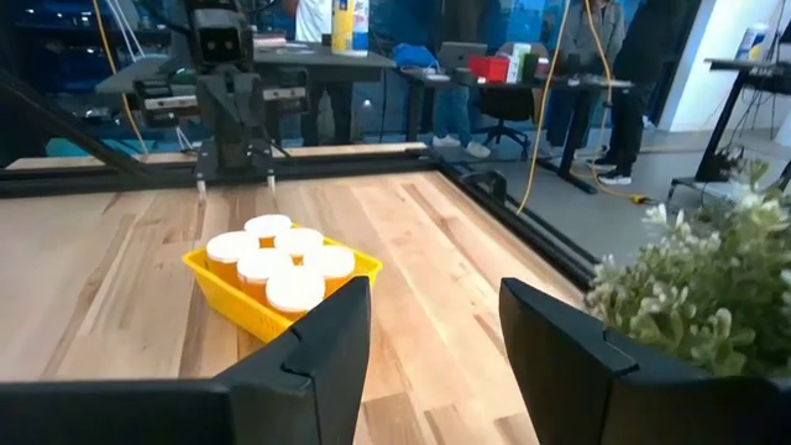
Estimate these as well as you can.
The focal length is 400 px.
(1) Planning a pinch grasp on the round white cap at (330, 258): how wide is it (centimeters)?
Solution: 4.4 cm
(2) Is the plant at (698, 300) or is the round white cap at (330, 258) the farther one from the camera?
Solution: The round white cap, it's more distant.
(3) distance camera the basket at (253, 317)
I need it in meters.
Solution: It's about 0.333 m away.
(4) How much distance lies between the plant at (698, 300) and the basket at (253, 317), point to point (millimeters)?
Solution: Around 302 mm.
